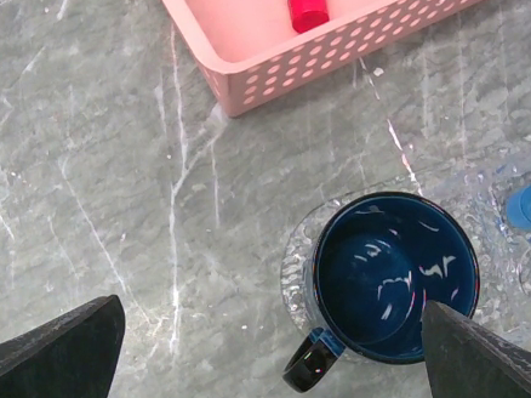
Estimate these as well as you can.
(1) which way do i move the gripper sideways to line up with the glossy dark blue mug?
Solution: right
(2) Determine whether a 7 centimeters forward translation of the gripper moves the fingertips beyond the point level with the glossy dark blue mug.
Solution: no
